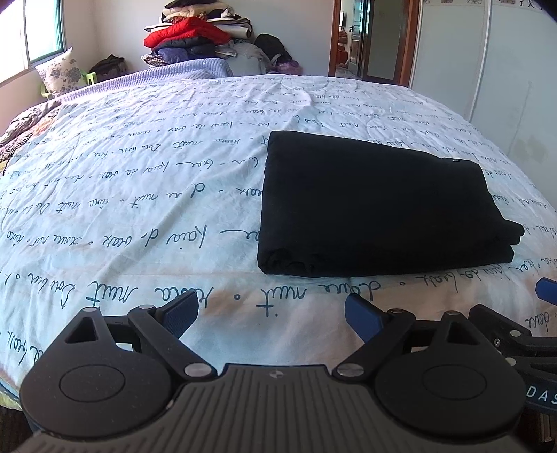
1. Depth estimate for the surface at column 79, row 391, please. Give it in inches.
1.6
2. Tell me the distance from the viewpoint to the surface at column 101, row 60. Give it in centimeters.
203.0
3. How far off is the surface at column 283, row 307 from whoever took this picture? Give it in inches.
6.5
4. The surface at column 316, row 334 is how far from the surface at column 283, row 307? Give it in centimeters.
2.9
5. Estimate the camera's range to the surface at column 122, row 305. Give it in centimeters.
15.7
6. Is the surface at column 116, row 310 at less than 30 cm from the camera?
Yes
